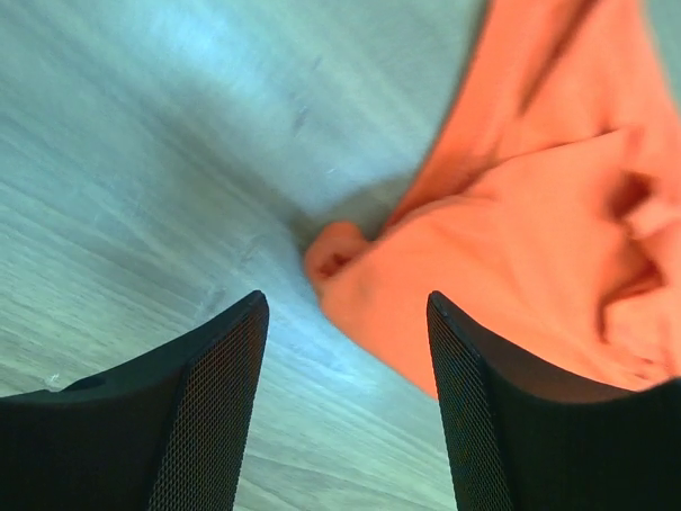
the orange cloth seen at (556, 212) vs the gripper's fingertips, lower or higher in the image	higher
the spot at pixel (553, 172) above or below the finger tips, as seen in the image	above
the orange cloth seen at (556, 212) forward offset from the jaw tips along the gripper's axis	8 cm
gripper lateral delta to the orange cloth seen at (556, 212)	11 cm right
